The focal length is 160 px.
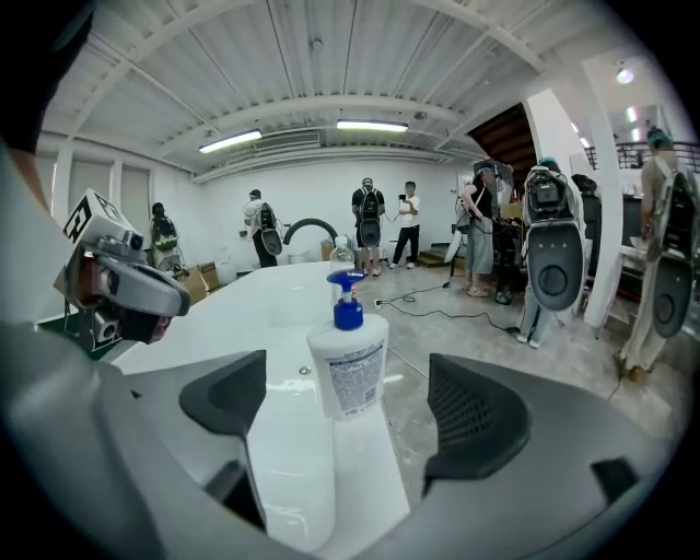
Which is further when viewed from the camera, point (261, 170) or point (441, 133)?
point (261, 170)

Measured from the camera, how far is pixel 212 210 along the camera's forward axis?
11.092 feet

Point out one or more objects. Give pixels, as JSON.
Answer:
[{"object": "glossy white bathtub", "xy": [366, 487]}]

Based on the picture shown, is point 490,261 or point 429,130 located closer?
point 490,261

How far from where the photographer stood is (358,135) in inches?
114.29

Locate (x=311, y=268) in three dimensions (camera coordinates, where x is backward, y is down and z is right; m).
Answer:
(-1.259, -0.060, -0.282)

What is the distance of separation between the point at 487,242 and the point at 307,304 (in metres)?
1.985

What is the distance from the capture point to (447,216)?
3.957m

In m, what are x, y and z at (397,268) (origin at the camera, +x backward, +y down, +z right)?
(-3.342, -0.160, 1.029)

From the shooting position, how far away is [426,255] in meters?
3.744

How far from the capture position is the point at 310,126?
2.342 meters

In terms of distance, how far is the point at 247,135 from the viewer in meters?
1.952

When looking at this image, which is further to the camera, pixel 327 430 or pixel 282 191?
pixel 282 191

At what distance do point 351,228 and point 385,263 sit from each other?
114.9 cm

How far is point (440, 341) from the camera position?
1.128 m

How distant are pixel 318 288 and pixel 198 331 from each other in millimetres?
840

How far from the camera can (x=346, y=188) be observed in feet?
11.719

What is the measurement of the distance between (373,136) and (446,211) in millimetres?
2665
